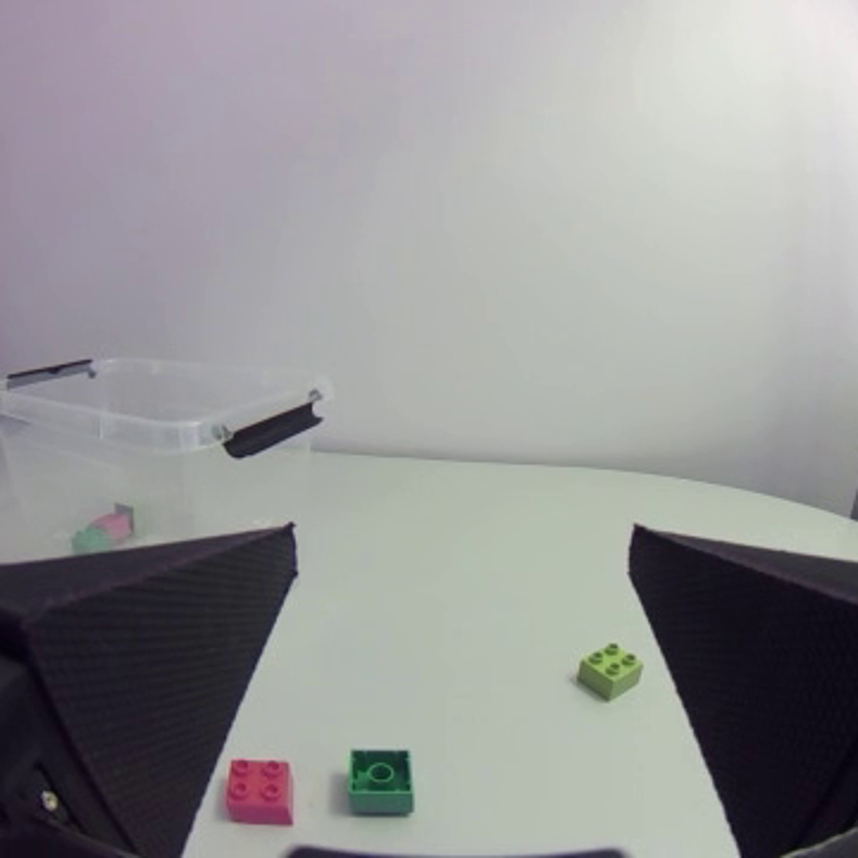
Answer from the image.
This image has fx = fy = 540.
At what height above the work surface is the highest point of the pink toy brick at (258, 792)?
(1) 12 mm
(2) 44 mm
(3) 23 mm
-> 3
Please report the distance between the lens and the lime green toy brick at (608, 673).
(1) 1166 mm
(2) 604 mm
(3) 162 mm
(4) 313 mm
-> 4
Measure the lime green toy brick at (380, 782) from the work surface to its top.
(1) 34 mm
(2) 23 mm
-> 2
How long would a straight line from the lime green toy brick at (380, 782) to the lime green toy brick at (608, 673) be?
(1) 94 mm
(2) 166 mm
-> 2
